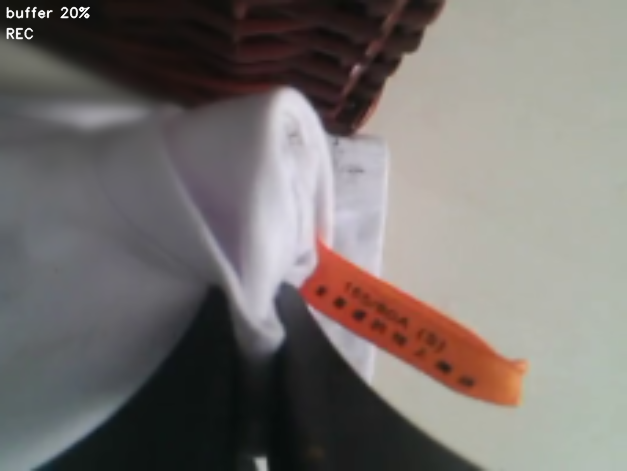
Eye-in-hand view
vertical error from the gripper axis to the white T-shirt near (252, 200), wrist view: up: 2.8 centimeters
